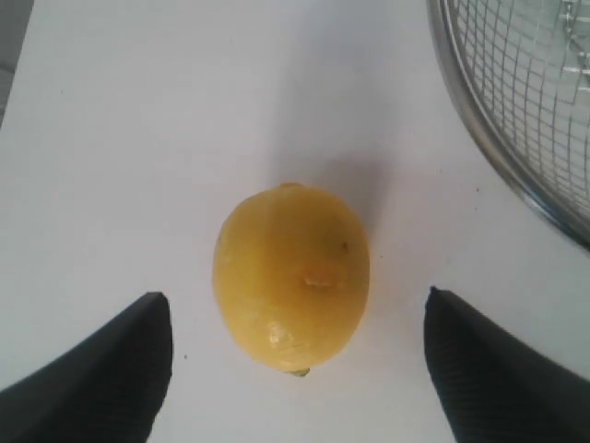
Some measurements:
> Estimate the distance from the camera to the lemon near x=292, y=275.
The lemon near x=292, y=275 is at a depth of 14.9 cm.
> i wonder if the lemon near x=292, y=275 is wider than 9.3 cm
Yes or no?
no
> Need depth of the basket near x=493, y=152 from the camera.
Seen from the camera, the basket near x=493, y=152 lies at a depth of 12.4 cm.
